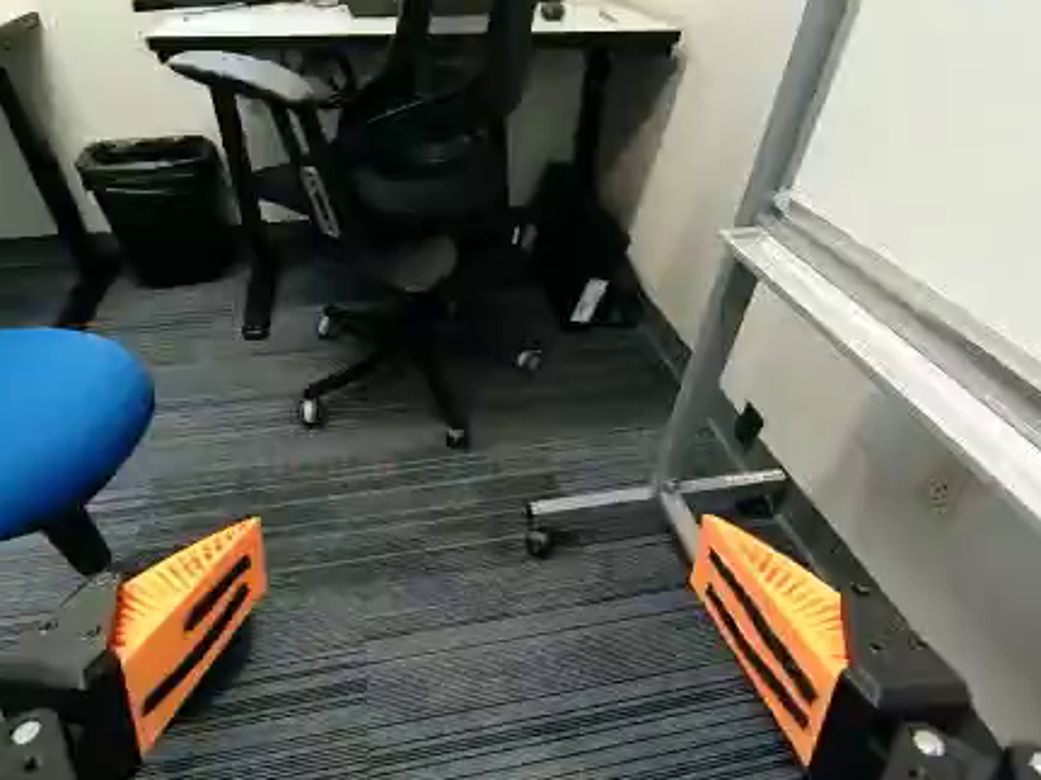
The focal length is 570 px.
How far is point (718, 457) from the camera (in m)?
1.368
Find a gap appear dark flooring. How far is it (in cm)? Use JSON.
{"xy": [474, 747], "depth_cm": 90.1}
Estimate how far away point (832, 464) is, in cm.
109.1
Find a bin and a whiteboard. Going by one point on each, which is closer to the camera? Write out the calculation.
Bin: at (158, 187), depth ≈ 171.6 cm
Whiteboard: at (1010, 138), depth ≈ 46.7 cm
Compare the depths: 46.7 < 171.6
Answer: whiteboard
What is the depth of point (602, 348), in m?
1.715
